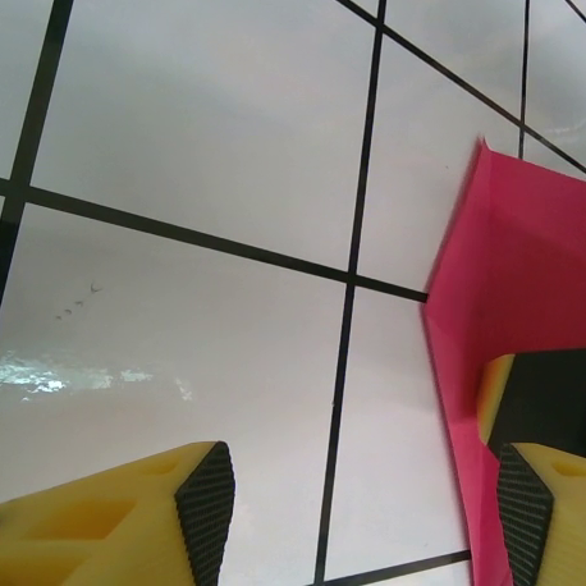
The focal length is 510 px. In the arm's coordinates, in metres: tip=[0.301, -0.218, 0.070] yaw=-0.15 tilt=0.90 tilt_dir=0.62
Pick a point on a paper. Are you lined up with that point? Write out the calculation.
Paper: at (502, 294)
Spot straight below the gripper: (212, 425)
Offset right in the image ~ 0.131 m
Offset up in the image ~ 0.044 m
Image right, in the arm's axes = (cos(yaw), sin(yaw)) = (cos(-0.15), sin(-0.15)) = (0.989, -0.149)
Image up, in the arm's axes = (-sin(yaw), cos(yaw)) = (0.149, 0.989)
Move = offset right * image right + offset up * image up = 0.131 * (0.989, -0.149) + 0.044 * (0.149, 0.989) = (0.136, 0.024) m
Goal = tip + move = (0.301, -0.218) + (0.136, 0.024) = (0.437, -0.194) m
Length of the move = sqrt(0.136**2 + 0.024**2) = 0.138 m
Lined up (within 0.02 m)? 0.138 >= 0.02, so no
